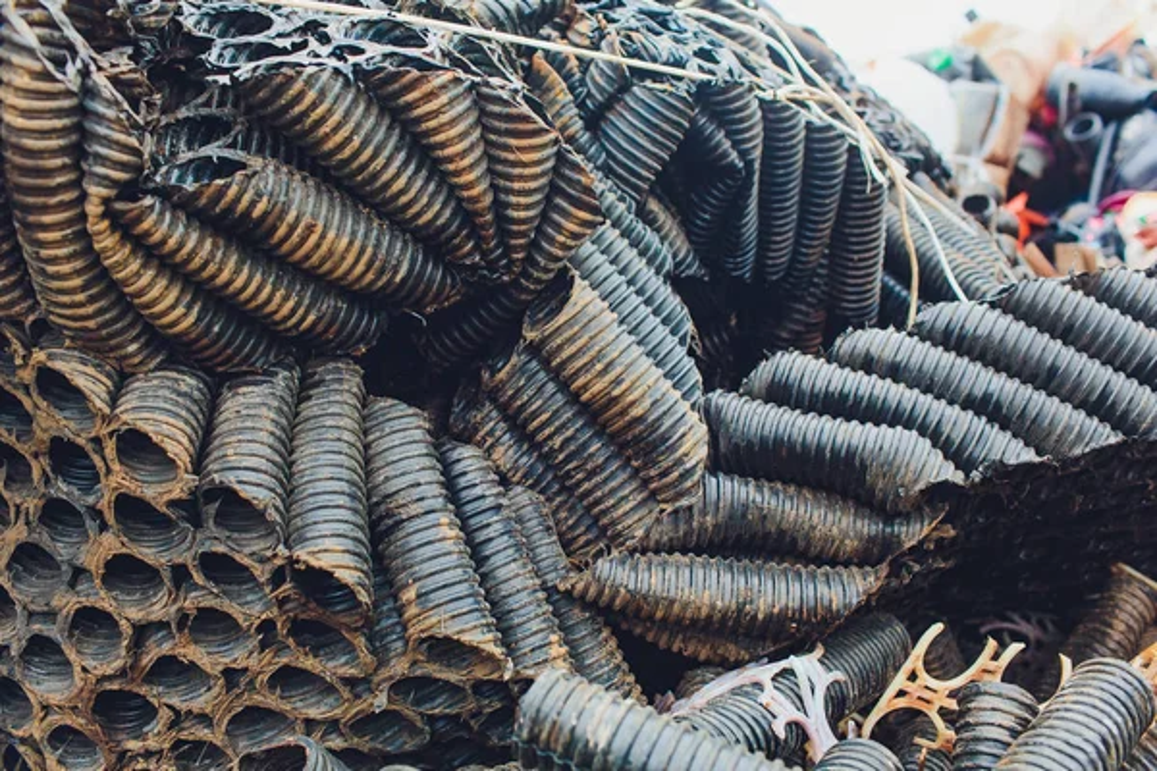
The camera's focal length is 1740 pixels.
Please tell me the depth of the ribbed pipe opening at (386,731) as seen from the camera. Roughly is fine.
45 in.

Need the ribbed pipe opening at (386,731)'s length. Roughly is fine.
2 in.

